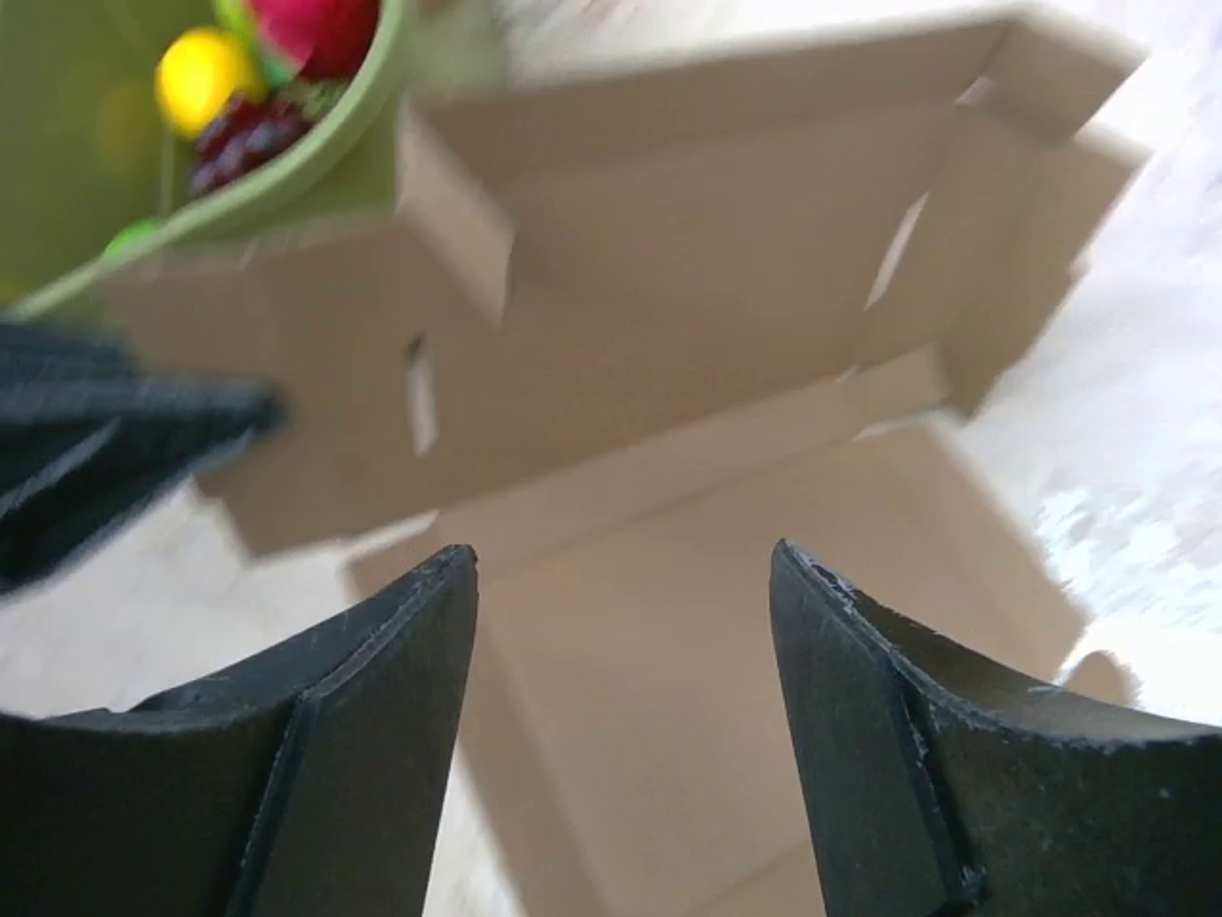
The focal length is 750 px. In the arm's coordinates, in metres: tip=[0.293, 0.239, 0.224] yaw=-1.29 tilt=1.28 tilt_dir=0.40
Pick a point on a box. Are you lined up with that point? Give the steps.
Box: at (766, 256)
Going straight down, the gripper lands at: (804, 673)
Gap right in the image ≈ 0.022 m, after correcting for the viewing angle (in raw pixels, the point is left of the landing spot)
Gap up in the image ≈ 0.122 m
Image right, in the arm's axes = (cos(yaw), sin(yaw)) = (cos(-1.29), sin(-1.29)) = (0.277, -0.961)
Image up, in the arm's axes = (-sin(yaw), cos(yaw)) = (0.961, 0.277)
Move = gap right × image right + gap up × image up = 0.022 × (0.277, -0.961) + 0.122 × (0.961, 0.277) = (0.123, 0.013) m
New position = tip + move = (0.293, 0.239) + (0.123, 0.013) = (0.416, 0.252) m
Length of the move = √(0.123² + 0.013²) = 0.124 m
Lined up (within 0.02 m)? 0.124 ≥ 0.02, so no
